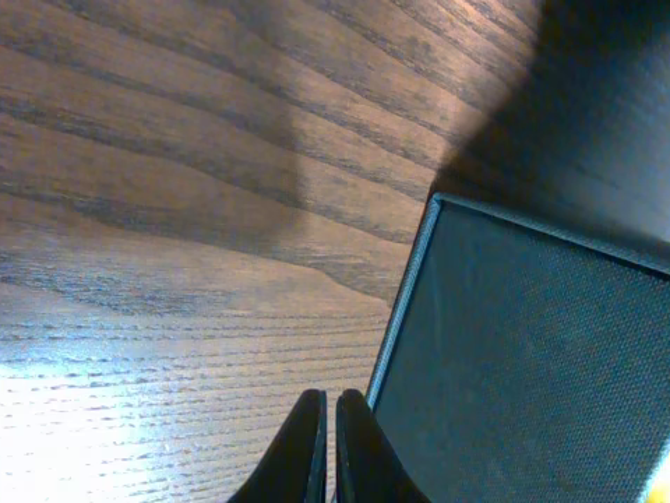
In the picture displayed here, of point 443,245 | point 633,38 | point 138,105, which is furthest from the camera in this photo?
point 633,38

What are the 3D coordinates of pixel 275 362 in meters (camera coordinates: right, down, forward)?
(-0.018, 0.033, 0.134)

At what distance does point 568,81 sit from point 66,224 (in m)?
0.166

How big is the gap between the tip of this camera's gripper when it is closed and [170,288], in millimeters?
47

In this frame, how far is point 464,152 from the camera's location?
0.146m

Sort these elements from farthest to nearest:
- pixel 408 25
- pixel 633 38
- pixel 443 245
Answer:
pixel 633 38 → pixel 443 245 → pixel 408 25

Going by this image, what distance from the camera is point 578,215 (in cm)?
19.7

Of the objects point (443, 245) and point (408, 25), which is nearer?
point (408, 25)

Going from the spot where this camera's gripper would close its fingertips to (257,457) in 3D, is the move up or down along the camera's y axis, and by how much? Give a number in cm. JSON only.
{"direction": "down", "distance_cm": 3.2}

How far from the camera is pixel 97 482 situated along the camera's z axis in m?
0.116

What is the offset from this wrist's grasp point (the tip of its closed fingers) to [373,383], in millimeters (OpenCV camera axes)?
(16, 13, 65)

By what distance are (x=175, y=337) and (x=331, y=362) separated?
0.175 feet

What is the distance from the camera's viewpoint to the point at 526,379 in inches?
4.66

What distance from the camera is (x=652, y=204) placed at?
0.232m

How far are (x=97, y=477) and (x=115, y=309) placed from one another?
0.048 metres

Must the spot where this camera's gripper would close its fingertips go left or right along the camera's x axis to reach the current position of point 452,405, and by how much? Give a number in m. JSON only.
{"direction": "right", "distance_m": 0.038}

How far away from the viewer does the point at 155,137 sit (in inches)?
3.75

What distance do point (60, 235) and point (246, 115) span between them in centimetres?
4.7

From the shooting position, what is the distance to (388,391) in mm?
159

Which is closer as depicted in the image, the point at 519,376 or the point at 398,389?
the point at 519,376

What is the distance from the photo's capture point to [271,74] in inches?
4.10

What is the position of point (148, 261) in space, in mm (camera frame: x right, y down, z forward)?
(-43, 2, 104)

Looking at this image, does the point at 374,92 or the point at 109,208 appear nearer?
the point at 109,208

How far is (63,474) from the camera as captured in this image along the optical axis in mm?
110

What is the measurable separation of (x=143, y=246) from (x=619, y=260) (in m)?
0.107

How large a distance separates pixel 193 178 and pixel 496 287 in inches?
3.37

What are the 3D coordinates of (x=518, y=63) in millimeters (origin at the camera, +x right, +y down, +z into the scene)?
(59, -60, 145)
